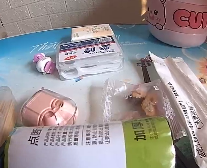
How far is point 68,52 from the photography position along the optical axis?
19.3 cm

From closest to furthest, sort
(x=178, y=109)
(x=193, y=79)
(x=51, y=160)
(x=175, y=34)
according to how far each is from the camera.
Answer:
(x=51, y=160), (x=178, y=109), (x=193, y=79), (x=175, y=34)

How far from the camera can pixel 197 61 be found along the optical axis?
0.205m

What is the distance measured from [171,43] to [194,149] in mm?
168

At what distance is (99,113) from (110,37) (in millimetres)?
105

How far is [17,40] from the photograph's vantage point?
31.1cm

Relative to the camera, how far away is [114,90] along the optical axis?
0.169 meters

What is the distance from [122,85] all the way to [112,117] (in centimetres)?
3.8

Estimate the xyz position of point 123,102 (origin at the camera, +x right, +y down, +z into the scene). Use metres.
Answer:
(0.019, 0.017, 0.158)

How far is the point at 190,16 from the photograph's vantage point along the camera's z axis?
18.6cm

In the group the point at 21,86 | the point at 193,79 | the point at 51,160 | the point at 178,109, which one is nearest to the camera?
the point at 51,160

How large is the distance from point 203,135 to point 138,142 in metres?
0.070

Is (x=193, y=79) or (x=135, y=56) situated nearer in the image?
(x=193, y=79)

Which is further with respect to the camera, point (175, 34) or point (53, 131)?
point (175, 34)

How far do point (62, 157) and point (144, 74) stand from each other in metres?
0.143

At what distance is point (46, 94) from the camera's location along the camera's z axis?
13.6cm

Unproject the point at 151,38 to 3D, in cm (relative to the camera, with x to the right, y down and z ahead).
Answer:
(7.8, -7.5, 25.8)

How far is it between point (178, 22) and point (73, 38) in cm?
14.8

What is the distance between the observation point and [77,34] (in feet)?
0.773

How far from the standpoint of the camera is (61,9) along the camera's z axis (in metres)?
0.690

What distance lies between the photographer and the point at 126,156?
0.245ft

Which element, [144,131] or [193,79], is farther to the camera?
[193,79]

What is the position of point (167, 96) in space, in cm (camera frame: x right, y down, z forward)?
(5.9, 1.1, 14.5)
